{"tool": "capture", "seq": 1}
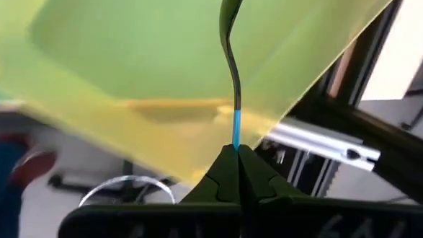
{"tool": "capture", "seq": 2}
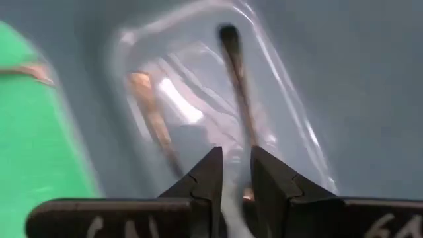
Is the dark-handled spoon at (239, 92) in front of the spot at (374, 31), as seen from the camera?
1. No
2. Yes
1
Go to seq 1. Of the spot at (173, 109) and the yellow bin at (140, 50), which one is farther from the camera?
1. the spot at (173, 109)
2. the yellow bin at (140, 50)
1
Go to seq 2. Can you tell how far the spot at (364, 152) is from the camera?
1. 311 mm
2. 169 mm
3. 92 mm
2
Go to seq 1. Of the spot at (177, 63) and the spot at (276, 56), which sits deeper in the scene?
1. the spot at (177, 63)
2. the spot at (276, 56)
2
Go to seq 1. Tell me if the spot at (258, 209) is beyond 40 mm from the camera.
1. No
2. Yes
2
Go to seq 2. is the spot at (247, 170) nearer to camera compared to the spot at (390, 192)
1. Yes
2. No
2
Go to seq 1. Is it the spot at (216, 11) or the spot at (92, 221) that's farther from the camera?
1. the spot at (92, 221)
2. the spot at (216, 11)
2
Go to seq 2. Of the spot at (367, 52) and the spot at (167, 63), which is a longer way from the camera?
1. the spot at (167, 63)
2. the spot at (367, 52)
1
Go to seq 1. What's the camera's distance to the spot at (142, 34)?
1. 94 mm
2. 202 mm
2
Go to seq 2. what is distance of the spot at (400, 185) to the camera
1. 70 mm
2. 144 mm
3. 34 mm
2
